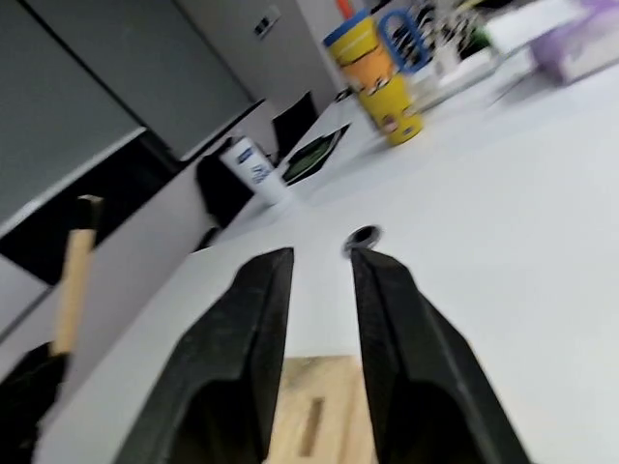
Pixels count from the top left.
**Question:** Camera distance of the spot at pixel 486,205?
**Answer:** 27.5cm

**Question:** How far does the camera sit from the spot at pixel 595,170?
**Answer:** 22.9cm

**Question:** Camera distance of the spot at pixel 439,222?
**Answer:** 29.8cm

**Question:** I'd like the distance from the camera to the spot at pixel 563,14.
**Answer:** 33.3cm

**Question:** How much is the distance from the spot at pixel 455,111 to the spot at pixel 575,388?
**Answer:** 46.3cm

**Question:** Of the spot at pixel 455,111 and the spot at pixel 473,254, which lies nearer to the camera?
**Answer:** The spot at pixel 473,254

